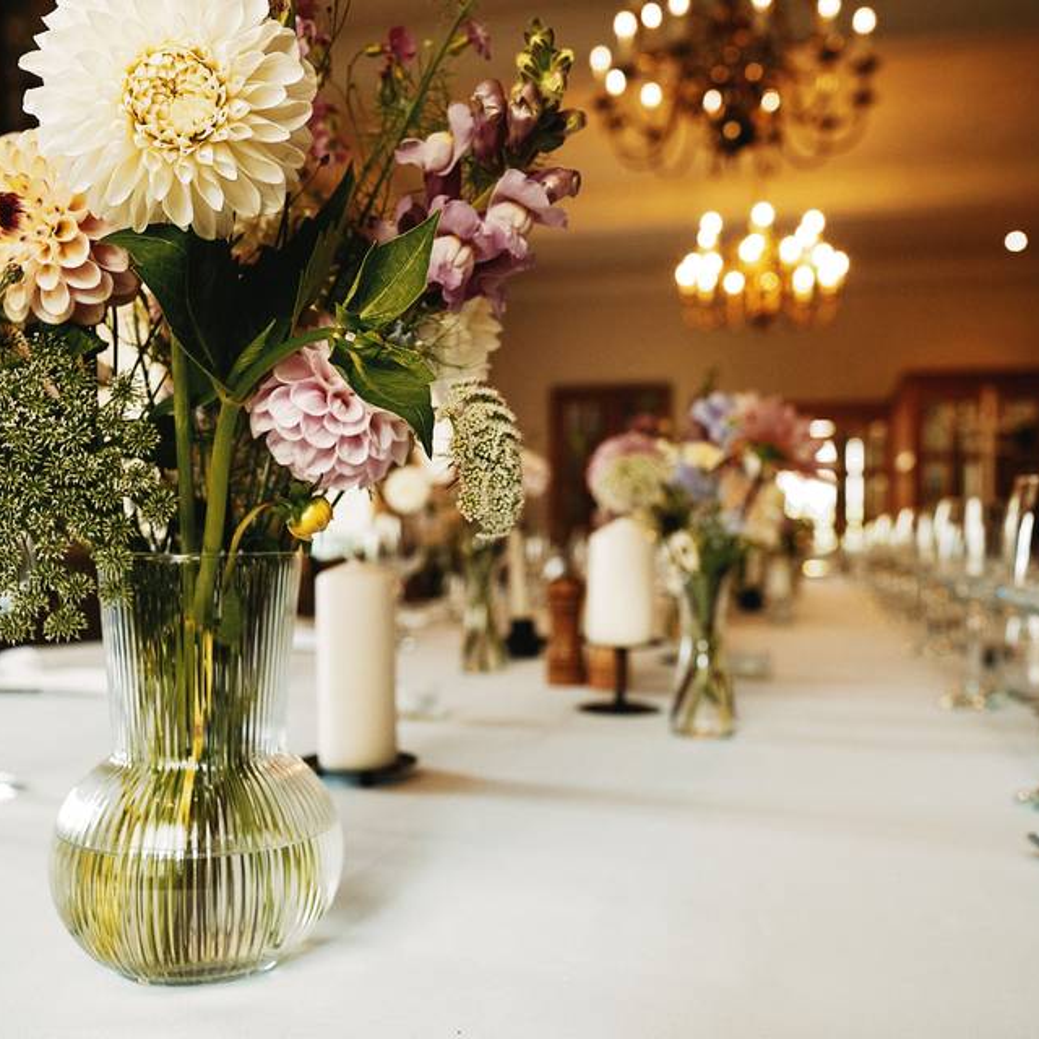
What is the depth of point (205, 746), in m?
0.655
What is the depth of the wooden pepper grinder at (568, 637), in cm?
189.0
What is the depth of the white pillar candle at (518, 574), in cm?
236.9
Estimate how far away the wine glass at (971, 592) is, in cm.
194.3
